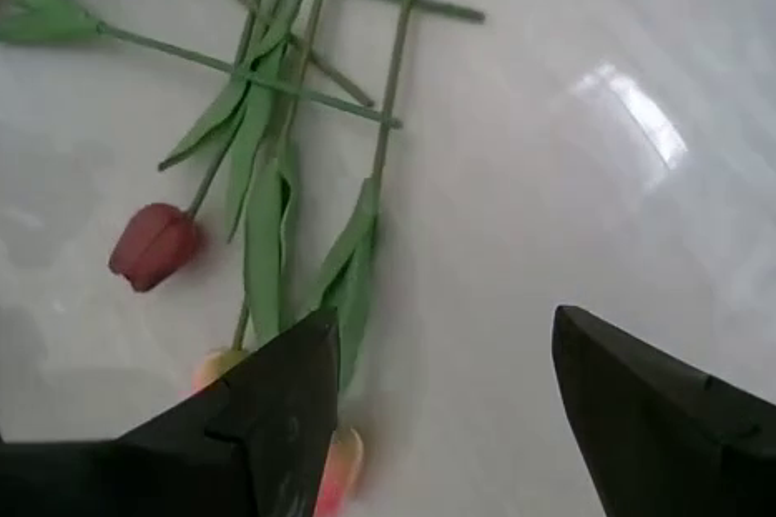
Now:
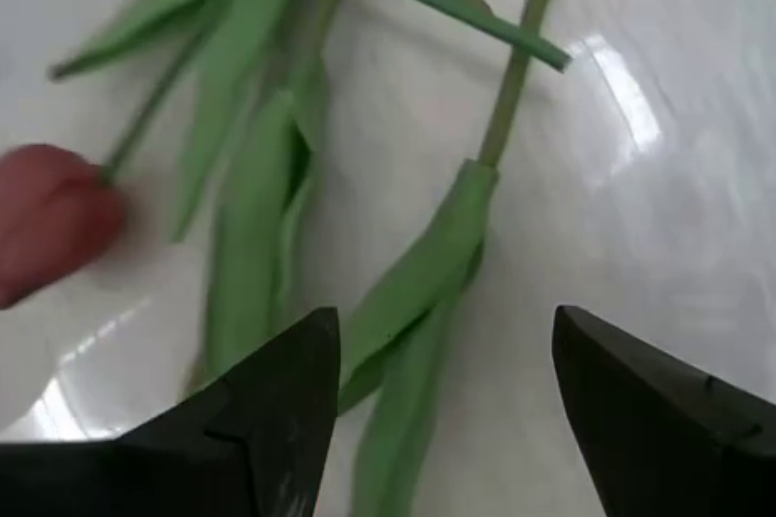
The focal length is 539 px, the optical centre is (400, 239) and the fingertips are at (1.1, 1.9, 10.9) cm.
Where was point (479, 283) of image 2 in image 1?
[386, 244]
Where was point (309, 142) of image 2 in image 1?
[289, 181]
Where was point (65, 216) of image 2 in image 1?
[171, 240]
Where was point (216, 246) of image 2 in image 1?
[249, 241]
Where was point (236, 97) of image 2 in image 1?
[252, 166]
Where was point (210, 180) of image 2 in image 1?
[243, 210]
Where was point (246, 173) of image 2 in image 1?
[260, 202]
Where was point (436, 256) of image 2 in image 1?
[356, 230]
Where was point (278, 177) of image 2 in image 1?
[275, 202]
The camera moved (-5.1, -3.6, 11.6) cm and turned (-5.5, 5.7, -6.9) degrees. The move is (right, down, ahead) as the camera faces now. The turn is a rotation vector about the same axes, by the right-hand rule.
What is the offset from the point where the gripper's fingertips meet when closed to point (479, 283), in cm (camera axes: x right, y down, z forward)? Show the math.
Match in image 1: (386, 244)
Lens distortion: small
Without the rotation = (386, 244) rotated by (5.5, -5.7, 6.9) degrees = (335, 187)
Disparity in x = 335 - 479 = -144 px
Pixels from centre = 335 - 400 = -65 px
Depth = (focal length * move right - pixels from centre * move ahead) / disparity = (539 * (-5.1) - (-65) * 11.6) / (-144) = (-2748.9 - (-754)) / (-144) = -1994.9 / (-144) = 13.9 cm
Right of the camera = (x - centre x) * depth / focal length = (479 - 400) * 13.9 / 539 = 2.0 cm
Down from the camera = (y - centre y) * depth / focal length = (283 - 239) * 13.9 / 539 = 1.1 cm
Offset = (right, down, depth) - fingertips = (2.0, 1.1, 13.9) - (1.1, 1.9, 10.9) = (0.9, -0.8, 3.0) cm
Is that point where the fingertips would close? no
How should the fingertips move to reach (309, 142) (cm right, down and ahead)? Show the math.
Match in image 1: (289, 181)
Lens distortion: small
Without the rotation = (289, 181) rotated by (5.5, -5.7, 6.9) degrees = (241, 109)
Disparity in x = 241 - 309 = -68 px
Pixels from centre = 241 - 400 = -159 px
Depth = (focal length * move right - pixels from centre * move ahead) / disparity = (539 * (-5.1) - (-159) * 11.6) / (-68) = (-2748.9 - (-1844.4)) / (-68) = -904.5 / (-68) = 13.3 cm
Right of the camera = (x - centre x) * depth / focal length = (309 - 400) * 13.3 / 539 = -2.2 cm
Down from the camera = (y - centre y) * depth / focal length = (142 - 239) * 13.3 / 539 = -2.4 cm
Offset = (right, down, depth) - fingertips = (-2.2, -2.4, 13.3) - (1.1, 1.9, 10.9) = (-3.3, -4.3, 2.4) cm
Is that point where the fingertips would close? no
